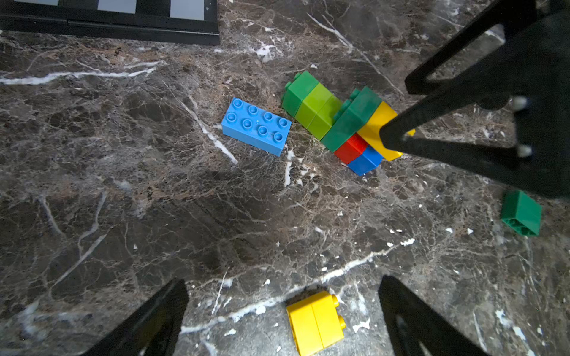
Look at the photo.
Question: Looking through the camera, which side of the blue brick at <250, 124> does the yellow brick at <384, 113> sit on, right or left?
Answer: right

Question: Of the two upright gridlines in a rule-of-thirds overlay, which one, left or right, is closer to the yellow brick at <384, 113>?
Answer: right

